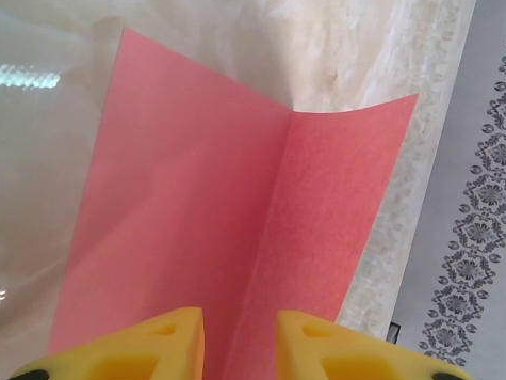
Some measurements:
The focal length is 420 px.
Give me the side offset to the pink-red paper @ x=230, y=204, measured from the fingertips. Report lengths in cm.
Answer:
Left by 0.4 centimetres.
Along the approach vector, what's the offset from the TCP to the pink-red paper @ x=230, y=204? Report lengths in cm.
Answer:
6.9 centimetres.
